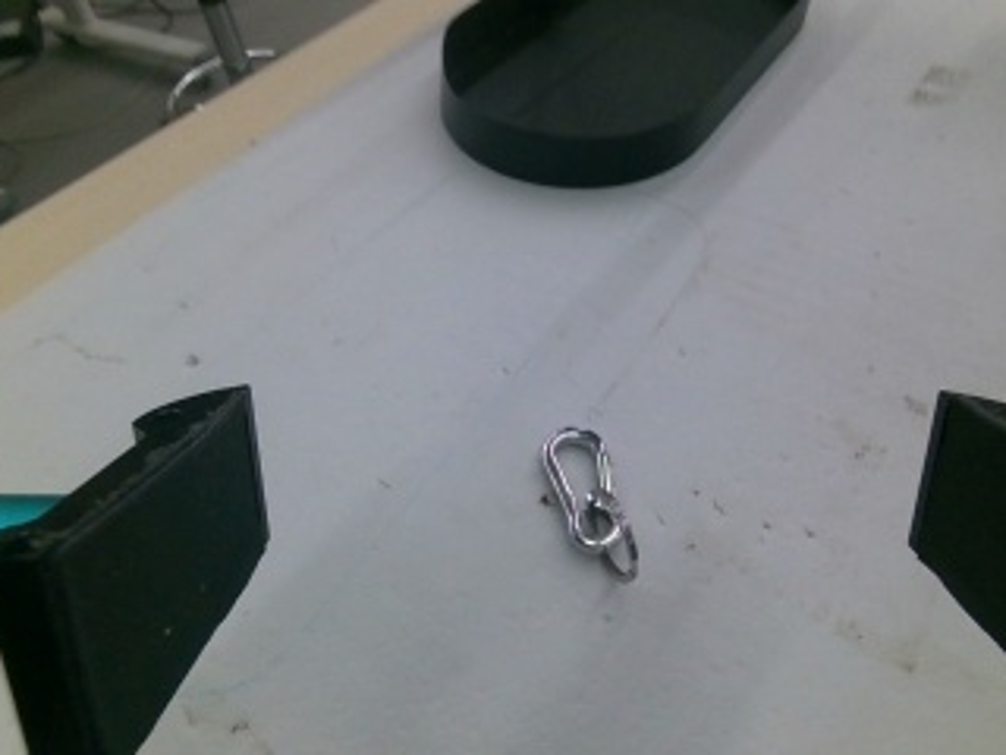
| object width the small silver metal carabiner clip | 17 mm |
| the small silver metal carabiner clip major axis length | 55 mm |
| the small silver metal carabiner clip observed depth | 226 mm |
